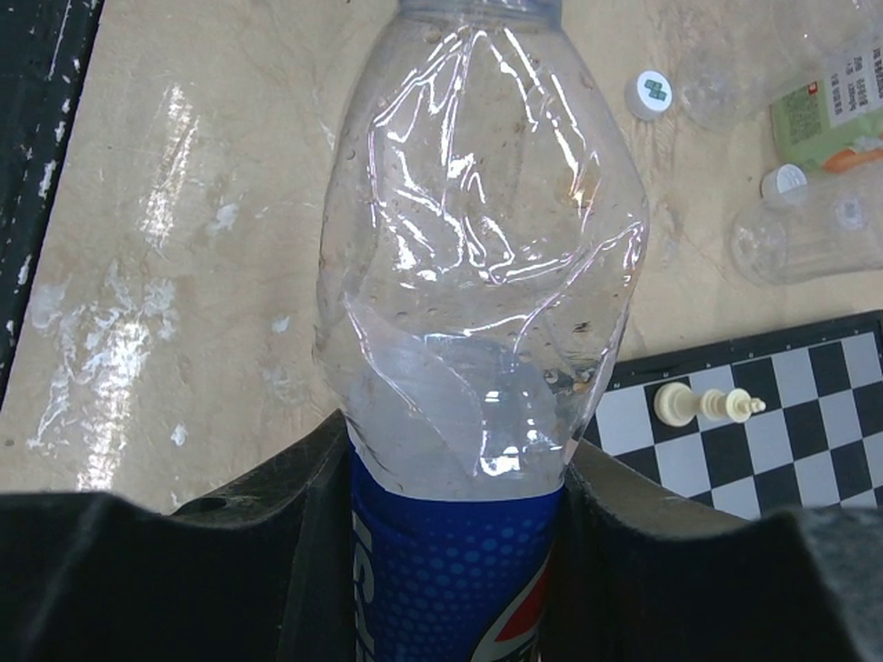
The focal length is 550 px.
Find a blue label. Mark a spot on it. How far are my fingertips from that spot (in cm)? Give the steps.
Where the fingertips would meet: pixel (447, 404), depth ≈ 14.9 cm
Blue label: pixel (449, 573), depth ≈ 8.4 cm
Forward = object depth - fingertip depth = 8.4 - 14.9 = -6.5 cm
Right of the fingertips ≈ 0.1 cm
Down from the fingertips ≈ 1.9 cm
Straight-line distance = sqrt(forward^2 + right^2 + down^2) = sqrt((-6.5)^2 + 0.1^2 + 1.9^2) = 6.8 cm
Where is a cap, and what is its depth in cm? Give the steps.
Pixel: (649, 90)
Opposite edges: (632, 112), (666, 77)
Size in pixels = sqrt((666 - 632)^2 + (112 - 77)^2) = 49 px
True size ≈ 3.3 cm
Depth = focal length * true size / size in pixels = 550 * 3.3 / 49 = 37.0 cm
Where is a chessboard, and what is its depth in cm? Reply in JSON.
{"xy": [810, 454], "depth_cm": 36.0}
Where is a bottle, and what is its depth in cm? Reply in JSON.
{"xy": [486, 226], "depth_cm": 7.3}
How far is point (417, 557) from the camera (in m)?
0.085
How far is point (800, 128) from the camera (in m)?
0.386
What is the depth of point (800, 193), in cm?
34.3
